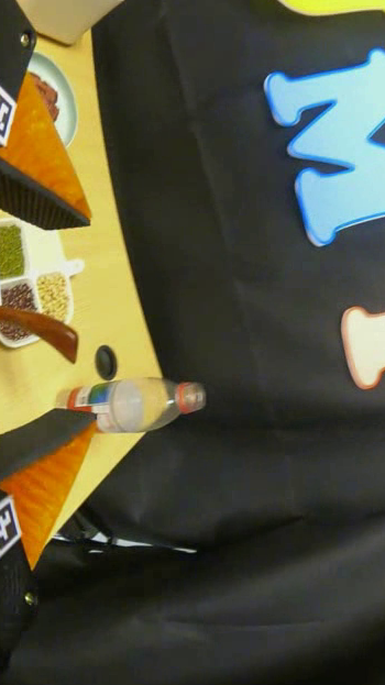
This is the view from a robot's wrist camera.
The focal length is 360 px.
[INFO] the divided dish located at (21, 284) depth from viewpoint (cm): 38.1
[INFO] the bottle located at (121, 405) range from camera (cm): 34.9
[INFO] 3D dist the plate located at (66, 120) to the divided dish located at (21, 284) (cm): 30.3
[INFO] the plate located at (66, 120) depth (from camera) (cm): 46.7
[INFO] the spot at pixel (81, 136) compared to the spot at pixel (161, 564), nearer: spot at pixel (81, 136)
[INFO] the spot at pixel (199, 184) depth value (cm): 64.0
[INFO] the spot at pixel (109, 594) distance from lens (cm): 54.7
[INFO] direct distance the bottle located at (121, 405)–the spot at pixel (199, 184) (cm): 47.9
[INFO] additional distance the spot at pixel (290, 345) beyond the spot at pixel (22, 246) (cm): 28.2
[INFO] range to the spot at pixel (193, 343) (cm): 74.7
